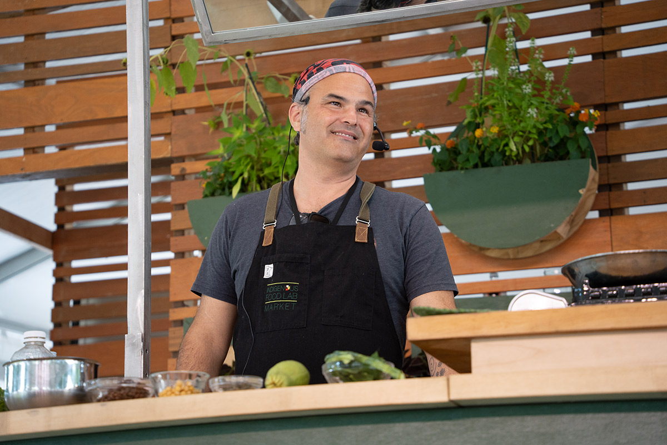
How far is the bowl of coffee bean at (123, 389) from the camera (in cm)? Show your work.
Opposite edges: (85, 391), (153, 384)
Real size ≈ 12.2 cm
Size in pixels = √((153 − 85)² + (391 − 384)²) = 68 px
Focal length ≈ 1480 px
Distance from the camera = focal length × real size / size in pixels = 1480 × 12.2 / 68 = 265.5 cm
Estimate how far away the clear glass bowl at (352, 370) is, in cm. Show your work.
Opposite edges: (326, 380), (390, 376)
Real size ≈ 11.2 cm
Size in pixels = √((390 − 326)² + (380 − 376)²) = 64 px
Distance from the camera = focal length × real size / size in pixels = 1480 × 11.2 / 64 = 259.0 cm
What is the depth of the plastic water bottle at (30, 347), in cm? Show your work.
Opposite edges: (9, 359), (56, 354)
Real size ≈ 9.3 cm
Size in pixels = √((56 − 9)² + (359 − 354)²) = 47 px
Distance from the camera = focal length × real size / size in pixels = 1480 × 9.3 / 47 = 292.9 cm
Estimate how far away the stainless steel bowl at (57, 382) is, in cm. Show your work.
Opposite edges: (5, 383), (97, 376)
Real size ≈ 16.7 cm
Size in pixels = √((97 − 5)² + (383 − 376)²) = 92 px
Distance from the camera = focal length × real size / size in pixels = 1480 × 16.7 / 92 = 268.7 cm
